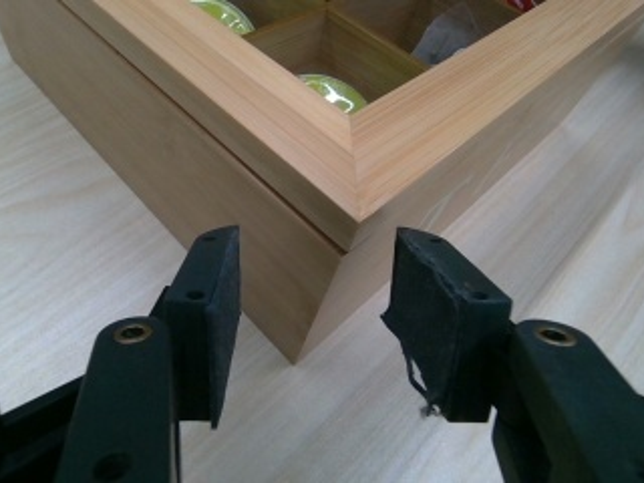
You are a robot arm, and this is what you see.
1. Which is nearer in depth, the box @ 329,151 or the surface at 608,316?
I'd say the box @ 329,151.
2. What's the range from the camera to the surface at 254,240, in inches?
Depth: 5.0 inches.
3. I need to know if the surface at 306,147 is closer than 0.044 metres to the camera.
no
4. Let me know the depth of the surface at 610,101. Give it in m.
Depth: 0.303 metres.
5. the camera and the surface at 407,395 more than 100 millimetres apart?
yes
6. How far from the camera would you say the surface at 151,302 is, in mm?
Around 162 millimetres.
